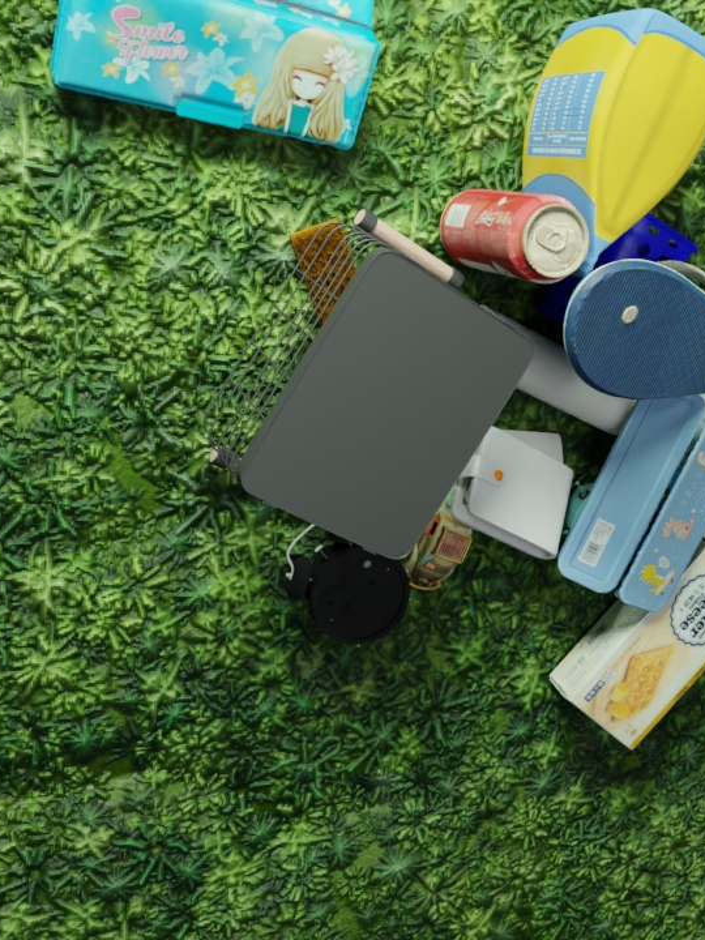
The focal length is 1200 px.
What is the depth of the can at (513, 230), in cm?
96.5
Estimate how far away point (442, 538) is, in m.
1.054
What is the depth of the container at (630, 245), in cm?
106.6
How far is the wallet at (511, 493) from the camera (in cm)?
109.0
